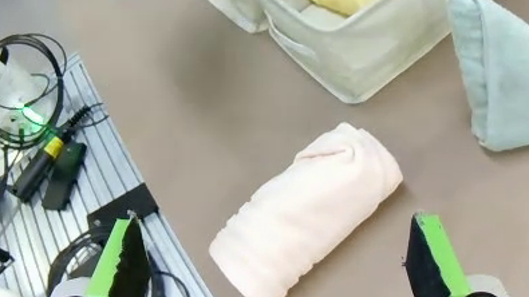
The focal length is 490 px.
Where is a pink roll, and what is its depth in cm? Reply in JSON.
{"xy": [308, 212], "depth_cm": 47.2}
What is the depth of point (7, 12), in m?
3.107
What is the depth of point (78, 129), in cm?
99.3
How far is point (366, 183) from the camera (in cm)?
48.6
